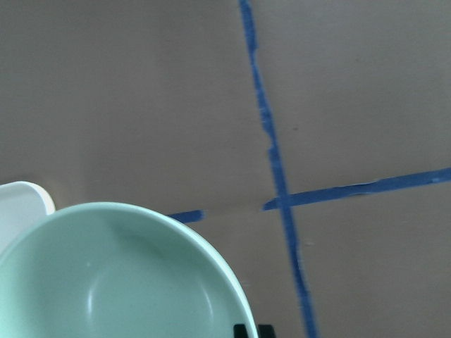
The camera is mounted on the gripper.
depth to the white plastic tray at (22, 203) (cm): 33.1
